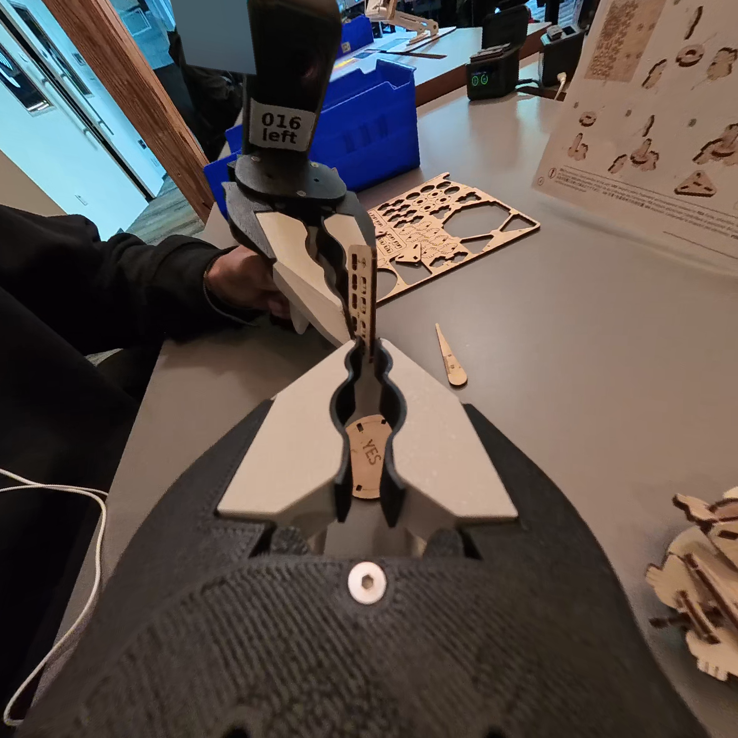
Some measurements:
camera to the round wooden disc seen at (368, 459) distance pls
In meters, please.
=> It's roughly 0.19 m from the lens.
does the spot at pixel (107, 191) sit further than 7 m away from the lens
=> No.
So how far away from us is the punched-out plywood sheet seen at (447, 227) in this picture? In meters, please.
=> 0.32 m, roughly.
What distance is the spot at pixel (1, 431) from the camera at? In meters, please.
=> 0.22 m from the camera.
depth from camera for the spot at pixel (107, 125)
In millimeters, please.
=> About 4054 mm from the camera.
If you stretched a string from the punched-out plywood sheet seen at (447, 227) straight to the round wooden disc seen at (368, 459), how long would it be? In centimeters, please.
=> approx 25 cm
